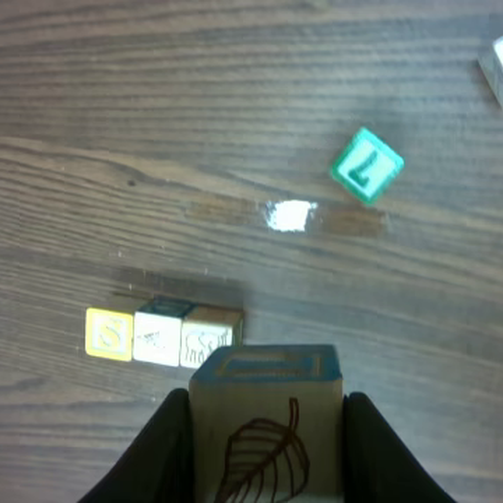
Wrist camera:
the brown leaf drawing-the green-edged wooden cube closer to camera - The brown leaf drawing.
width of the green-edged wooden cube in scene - 3 centimetres.
